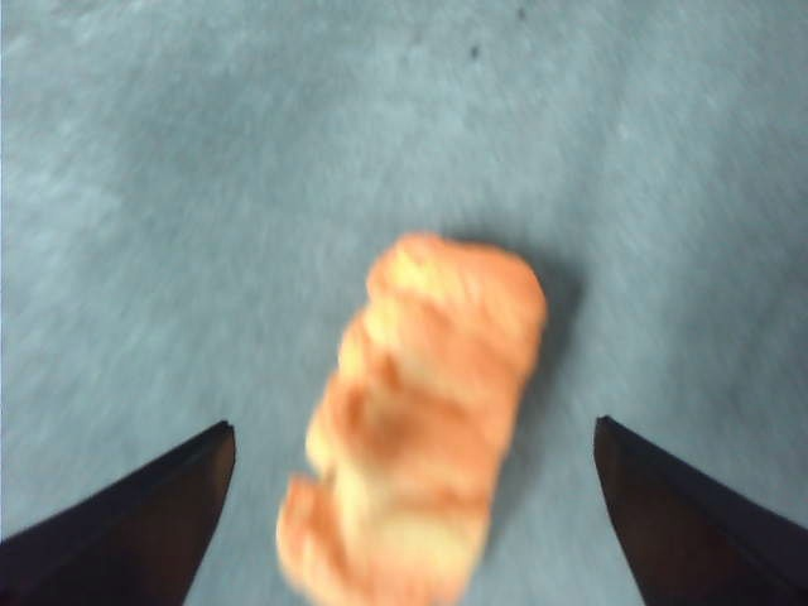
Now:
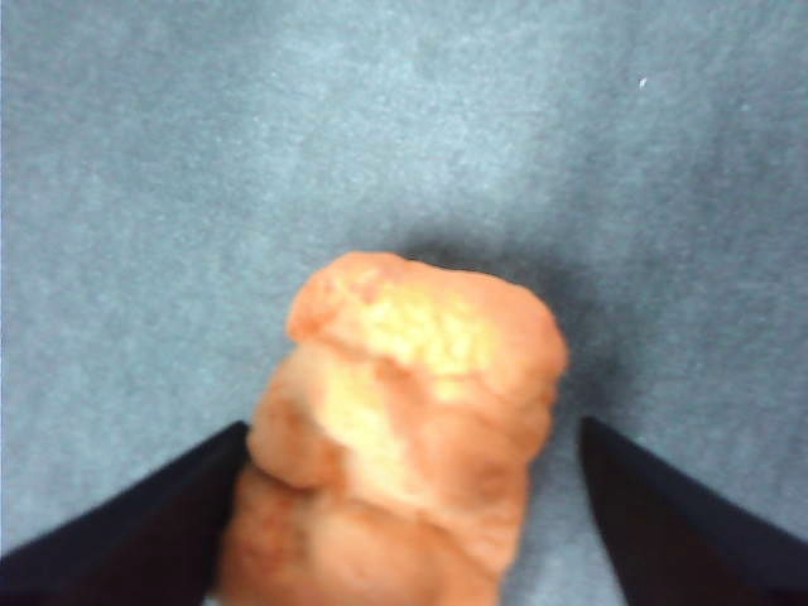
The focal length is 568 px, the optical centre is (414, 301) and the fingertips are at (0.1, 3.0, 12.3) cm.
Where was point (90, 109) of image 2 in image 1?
[244, 152]
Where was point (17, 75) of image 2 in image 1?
[198, 129]
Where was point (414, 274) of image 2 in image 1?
[449, 249]
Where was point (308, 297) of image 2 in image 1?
[382, 266]
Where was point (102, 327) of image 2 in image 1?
[243, 297]
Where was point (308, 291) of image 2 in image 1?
[382, 261]
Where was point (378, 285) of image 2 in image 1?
[426, 256]
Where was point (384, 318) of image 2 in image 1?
[428, 277]
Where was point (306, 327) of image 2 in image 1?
[379, 287]
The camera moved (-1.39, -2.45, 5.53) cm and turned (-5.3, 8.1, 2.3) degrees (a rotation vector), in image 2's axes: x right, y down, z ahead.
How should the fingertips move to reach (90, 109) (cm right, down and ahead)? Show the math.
In image 1: (244, 152)
Lens distortion: small
Corrected for the turn = (244, 152) rotated by (5.3, -8.1, -2.3) degrees = (138, 93)
Parallax in x = 138 - 90 = 48 px
Pixels from centre = 138 - 414 = -276 px
Depth = (focal length * move right - pixels from centre * move ahead) / parallax = (568 * (-1.39) - (-276) * 5.53) / 48 = (-789.52 - (-1526.28)) / 48 = 736.76 / 48 = 15.3 cm
Right of the camera = (x - centre x) * depth / focal length = (90 - 414) * 15.3 / 568 = -8.7 cm
Down from the camera = (y - centre y) * depth / focal length = (109 - 301) * 15.3 / 568 = -5.2 cm
From the fingertips = (right, down, depth) - fingertips = (-8.7, -5.2, 15.3) - (0.1, 3.0, 12.3) = (-8.8, -8.2, 3.0) cm
If I closed now, would that point be between the fingertips? no
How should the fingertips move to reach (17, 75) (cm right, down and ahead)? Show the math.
In image 1: (198, 129)
Lens distortion: small
Corrected for the turn = (198, 129) rotated by (5.3, -8.1, -2.3) degrees = (82, 67)
Parallax in x = 82 - 17 = 65 px
Pixels from centre = 82 - 414 = -332 px
Depth = (focal length * move right - pixels from centre * move ahead) / parallax = (568 * (-1.39) - (-332) * 5.53) / 65 = (-789.52 - (-1835.96)) / 65 = 1046.44 / 65 = 16.1 cm
Right of the camera = (x - centre x) * depth / focal length = (17 - 414) * 16.1 / 568 = -11.3 cm
Down from the camera = (y - centre y) * depth / focal length = (75 - 301) * 16.1 / 568 = -6.4 cm
From the fingertips = (right, down, depth) - fingertips = (-11.3, -6.4, 16.1) - (0.1, 3.0, 12.3) = (-11.4, -9.4, 3.8) cm
If I closed now, would that point be between the fingertips? no
